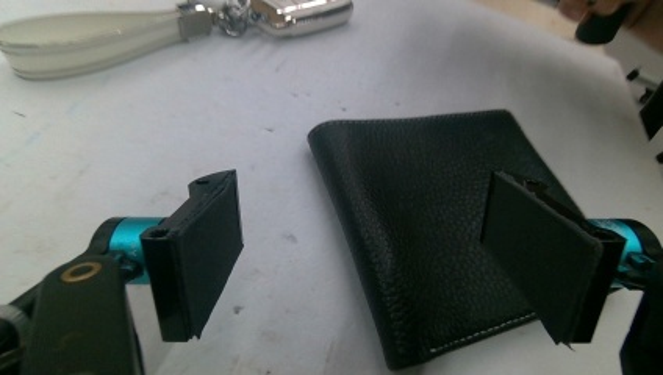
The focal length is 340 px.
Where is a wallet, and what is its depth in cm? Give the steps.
Position in the image: (405, 167)
Edges: (423, 118), (498, 332)
Span in pixels = √((498 - 423)² + (332 - 118)²) = 227 px
Physical span ≈ 9.5 cm
Depth = focal length · physical span / span in pixels = 340 · 9.5 / 227 = 14.2 cm
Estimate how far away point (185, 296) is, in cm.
6.7
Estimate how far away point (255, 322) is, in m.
0.11
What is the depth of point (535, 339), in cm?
13.0
